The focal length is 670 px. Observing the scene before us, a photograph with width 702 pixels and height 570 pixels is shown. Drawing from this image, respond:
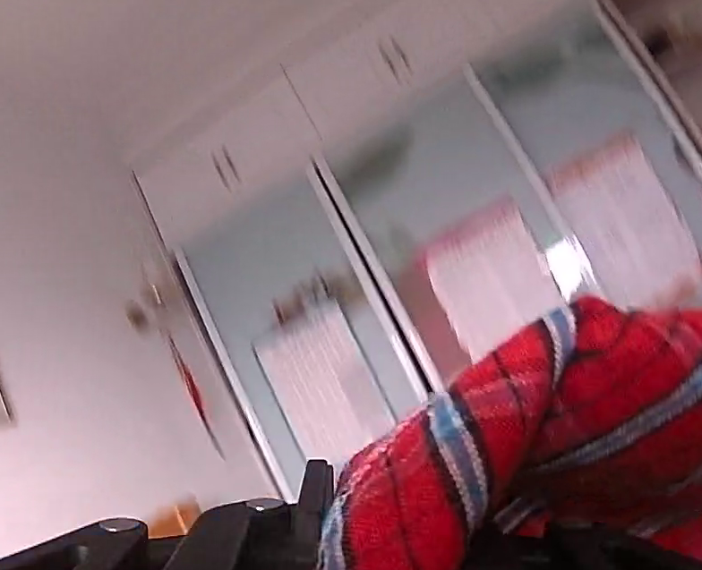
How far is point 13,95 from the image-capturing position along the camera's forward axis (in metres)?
2.026

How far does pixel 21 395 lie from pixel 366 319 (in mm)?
1242

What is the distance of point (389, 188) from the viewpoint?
2401mm

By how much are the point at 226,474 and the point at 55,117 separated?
1.479m

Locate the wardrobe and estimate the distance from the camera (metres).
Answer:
(528, 205), 2.250 metres

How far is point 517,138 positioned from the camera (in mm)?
2266

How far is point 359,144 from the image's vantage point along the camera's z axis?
95.92 inches

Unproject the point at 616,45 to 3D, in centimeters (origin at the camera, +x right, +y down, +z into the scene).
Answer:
(95.4, -87.2, 215.8)

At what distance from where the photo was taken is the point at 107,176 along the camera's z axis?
8.328 feet

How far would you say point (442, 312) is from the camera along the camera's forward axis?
7.652ft

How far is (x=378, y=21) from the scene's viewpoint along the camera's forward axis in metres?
2.390

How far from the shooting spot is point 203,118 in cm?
262.3

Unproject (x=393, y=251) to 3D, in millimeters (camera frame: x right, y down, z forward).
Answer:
(153, -119, 2395)

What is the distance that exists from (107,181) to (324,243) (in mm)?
914

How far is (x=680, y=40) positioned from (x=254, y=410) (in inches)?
87.38
